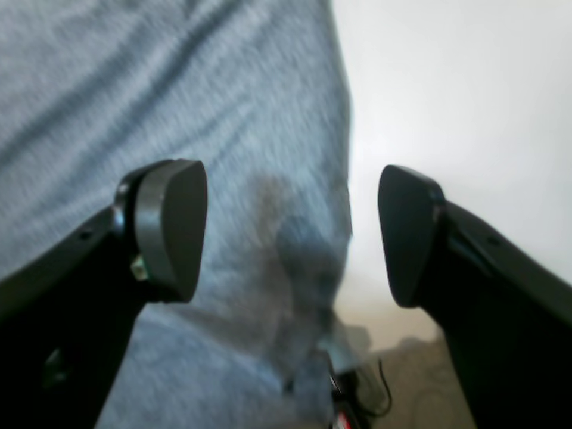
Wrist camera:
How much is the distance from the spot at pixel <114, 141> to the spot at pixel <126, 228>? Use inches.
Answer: About 7.8 in
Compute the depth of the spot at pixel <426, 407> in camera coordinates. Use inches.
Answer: About 32.7 in
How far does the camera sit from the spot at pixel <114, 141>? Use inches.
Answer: About 9.6 in
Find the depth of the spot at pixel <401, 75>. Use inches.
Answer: About 7.4 in
